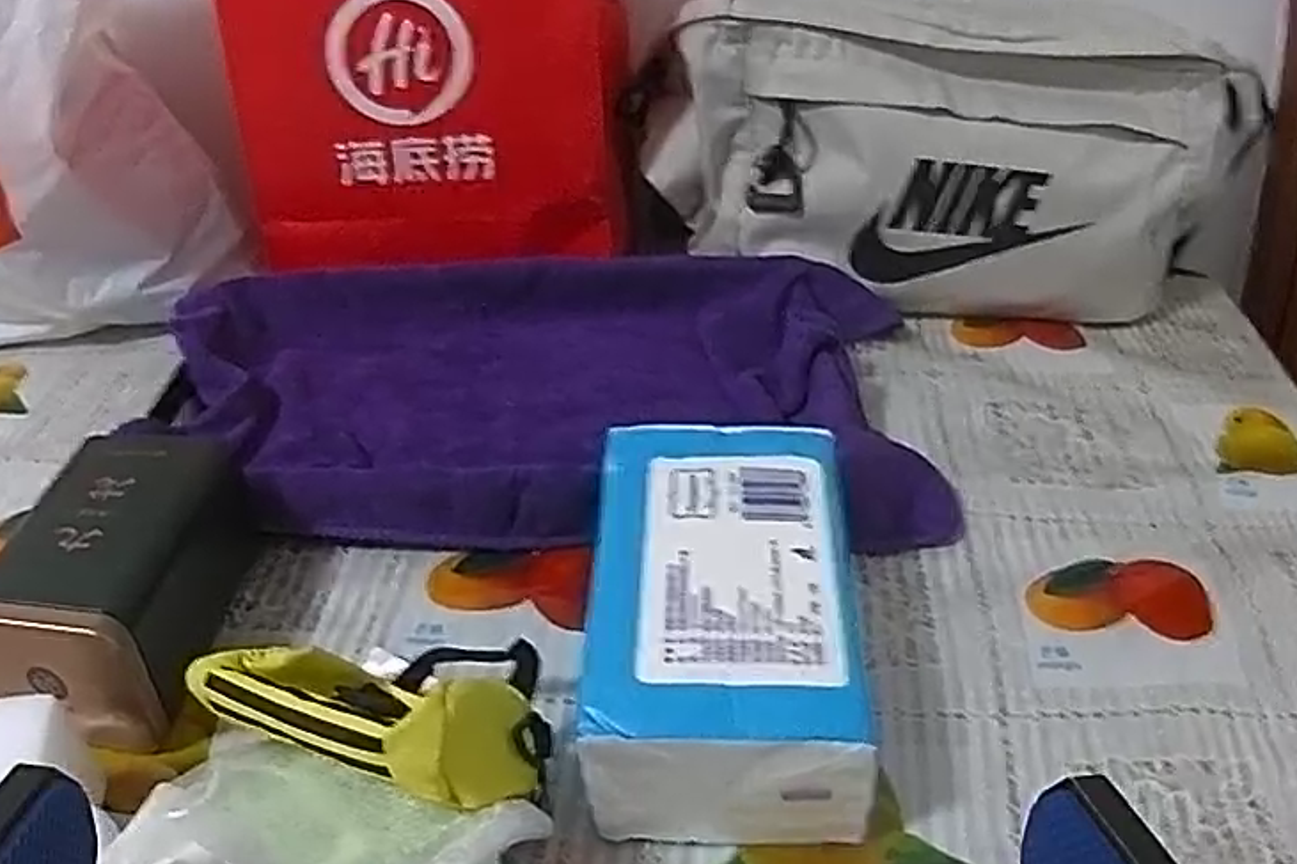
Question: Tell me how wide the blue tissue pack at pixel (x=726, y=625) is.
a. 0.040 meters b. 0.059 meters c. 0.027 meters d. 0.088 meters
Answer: d

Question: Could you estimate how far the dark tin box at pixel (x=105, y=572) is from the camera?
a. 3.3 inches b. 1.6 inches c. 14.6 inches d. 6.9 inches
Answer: c

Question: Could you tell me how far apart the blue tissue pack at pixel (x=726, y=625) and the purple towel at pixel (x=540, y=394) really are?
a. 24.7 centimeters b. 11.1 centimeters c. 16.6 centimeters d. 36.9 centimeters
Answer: a

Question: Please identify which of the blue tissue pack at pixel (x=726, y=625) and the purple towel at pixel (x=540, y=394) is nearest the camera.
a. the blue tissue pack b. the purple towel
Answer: a

